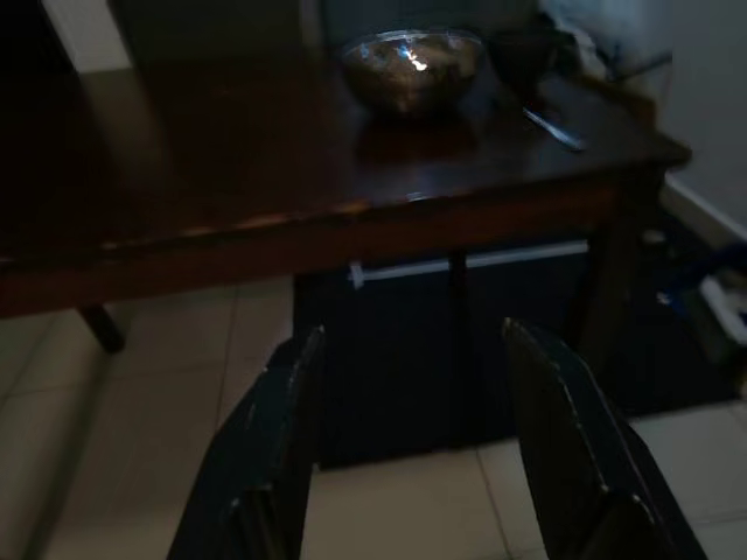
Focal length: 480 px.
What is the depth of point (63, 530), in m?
0.840
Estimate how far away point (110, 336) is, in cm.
113.4
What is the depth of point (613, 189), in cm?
46.1
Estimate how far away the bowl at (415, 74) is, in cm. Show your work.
Physical size ≈ 14.7 cm
Endpoints: (343, 74), (475, 74)
Size in pixels = 475 − 343 = 132 px
Depth = focal length × physical size / size in pixels = 480 × 14.7 / 132 = 53.5 cm
